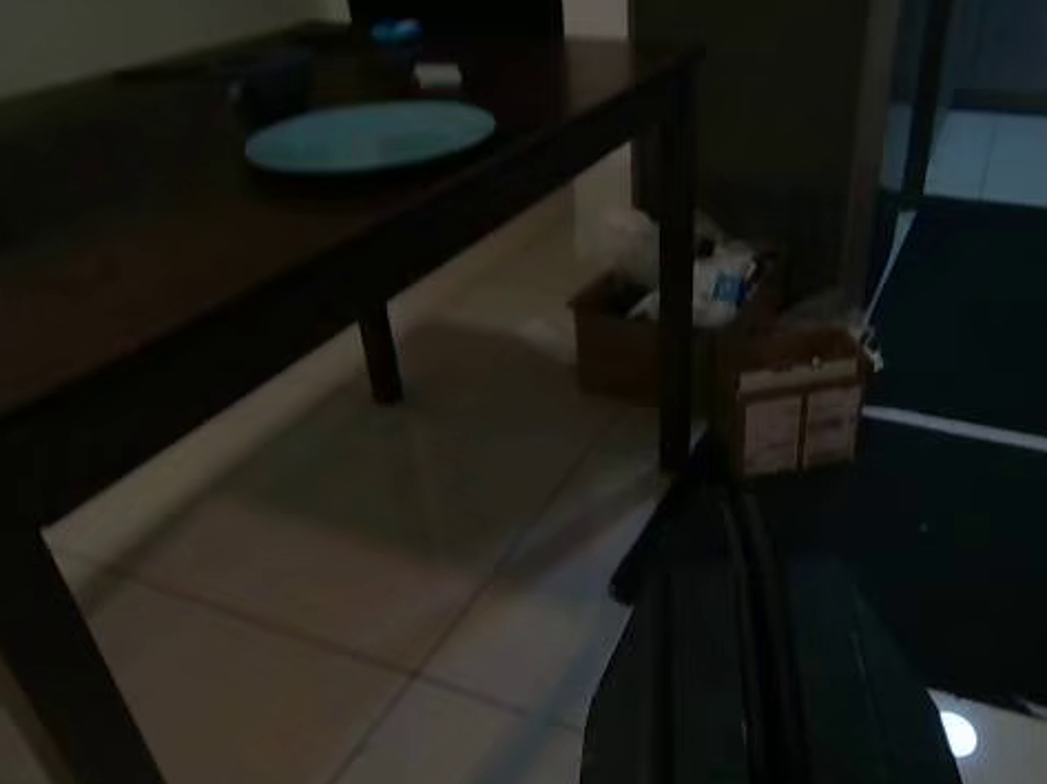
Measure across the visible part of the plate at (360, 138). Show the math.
True size ~ 21.1 cm
Endpoints: (246, 153), (494, 122)
Size in the image = sqrt((494 - 246)**2 + (153 - 122)**2) = 250 px
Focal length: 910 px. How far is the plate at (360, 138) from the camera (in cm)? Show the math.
Distance = focal length * true size / size in the image = 910 * 21.1 / 250 = 76.8 cm
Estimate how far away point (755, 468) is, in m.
1.464
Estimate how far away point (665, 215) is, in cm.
125.9
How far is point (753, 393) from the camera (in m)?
1.379
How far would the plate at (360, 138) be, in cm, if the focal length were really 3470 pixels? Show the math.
Distance = focal length * true size / size in the image = 3470 * 21.1 / 250 = 292.9 cm
